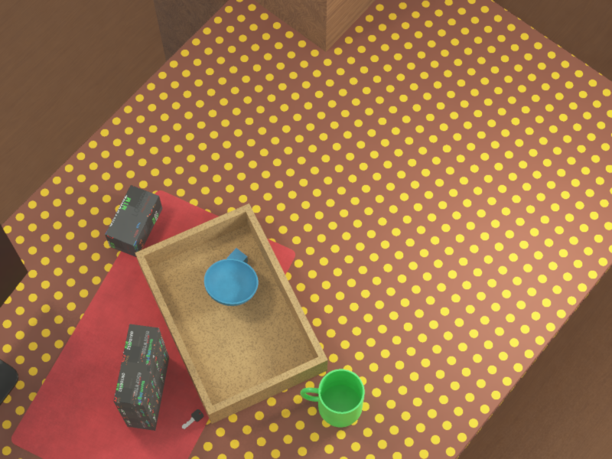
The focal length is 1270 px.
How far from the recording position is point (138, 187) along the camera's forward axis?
2700 mm

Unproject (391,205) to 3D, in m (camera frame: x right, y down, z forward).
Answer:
(0.185, -0.052, 2.758)

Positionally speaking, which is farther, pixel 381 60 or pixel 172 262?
pixel 381 60

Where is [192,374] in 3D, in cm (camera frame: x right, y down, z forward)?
(-22.7, 28.9, 253.4)

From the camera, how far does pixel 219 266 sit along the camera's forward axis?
265.5cm

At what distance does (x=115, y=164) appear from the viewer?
2799 millimetres

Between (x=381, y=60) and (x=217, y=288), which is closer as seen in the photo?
(x=217, y=288)

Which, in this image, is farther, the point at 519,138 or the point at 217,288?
the point at 519,138

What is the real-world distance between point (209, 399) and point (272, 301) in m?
0.246

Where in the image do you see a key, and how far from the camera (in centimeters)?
[194, 418], 257.3 centimeters

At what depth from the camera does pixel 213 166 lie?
9.175 ft

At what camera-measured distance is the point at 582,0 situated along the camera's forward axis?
12.449 ft

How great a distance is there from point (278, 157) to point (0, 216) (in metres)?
1.079

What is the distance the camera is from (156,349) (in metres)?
2.449

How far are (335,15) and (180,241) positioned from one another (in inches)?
24.23

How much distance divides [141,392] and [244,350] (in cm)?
30.0

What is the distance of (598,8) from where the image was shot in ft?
12.415

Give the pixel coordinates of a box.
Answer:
(134,220)

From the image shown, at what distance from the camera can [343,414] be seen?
97.38 inches
